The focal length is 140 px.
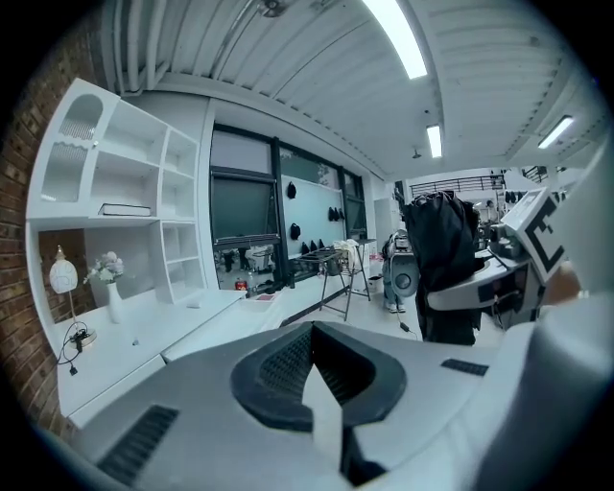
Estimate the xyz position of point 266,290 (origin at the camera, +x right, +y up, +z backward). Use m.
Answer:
(-0.555, -0.534, -1.779)

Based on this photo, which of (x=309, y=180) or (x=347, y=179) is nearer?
(x=309, y=180)

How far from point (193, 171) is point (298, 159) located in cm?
181.8

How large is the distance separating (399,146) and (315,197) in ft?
7.428

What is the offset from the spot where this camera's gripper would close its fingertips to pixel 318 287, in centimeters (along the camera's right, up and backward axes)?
(12.8, -50.2, -192.0)

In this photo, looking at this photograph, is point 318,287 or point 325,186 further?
point 325,186

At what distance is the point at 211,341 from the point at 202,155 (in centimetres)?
146.7

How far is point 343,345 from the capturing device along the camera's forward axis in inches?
2.84

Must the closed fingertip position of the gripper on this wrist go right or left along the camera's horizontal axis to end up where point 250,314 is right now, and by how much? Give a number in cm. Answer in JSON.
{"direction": "left", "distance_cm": 36.3}

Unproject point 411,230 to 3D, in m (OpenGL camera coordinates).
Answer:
(0.118, 0.021, -0.148)

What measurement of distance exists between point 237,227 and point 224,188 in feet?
1.610

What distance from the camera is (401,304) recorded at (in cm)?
168.8

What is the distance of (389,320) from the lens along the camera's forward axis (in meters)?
1.474

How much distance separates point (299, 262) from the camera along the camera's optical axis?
2239mm

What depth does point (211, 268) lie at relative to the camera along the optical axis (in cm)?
111.1

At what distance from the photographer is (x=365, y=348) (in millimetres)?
65

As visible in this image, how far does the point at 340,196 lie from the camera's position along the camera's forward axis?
2.981 meters

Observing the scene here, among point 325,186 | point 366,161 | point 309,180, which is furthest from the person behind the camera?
point 366,161

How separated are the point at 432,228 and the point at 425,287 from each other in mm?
66

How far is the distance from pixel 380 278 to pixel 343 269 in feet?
2.129

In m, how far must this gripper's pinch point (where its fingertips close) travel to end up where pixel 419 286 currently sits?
0.132

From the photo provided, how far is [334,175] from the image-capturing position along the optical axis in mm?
2890

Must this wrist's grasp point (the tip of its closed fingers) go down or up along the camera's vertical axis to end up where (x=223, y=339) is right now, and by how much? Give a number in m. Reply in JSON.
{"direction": "down", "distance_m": 0.374}

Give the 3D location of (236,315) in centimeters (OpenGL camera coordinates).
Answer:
(-43.9, -40.7, -77.2)

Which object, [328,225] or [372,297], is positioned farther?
[328,225]

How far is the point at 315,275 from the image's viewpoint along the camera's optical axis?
7.823ft

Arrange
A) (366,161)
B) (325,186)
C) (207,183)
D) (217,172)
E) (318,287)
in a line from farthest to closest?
(366,161), (325,186), (318,287), (217,172), (207,183)
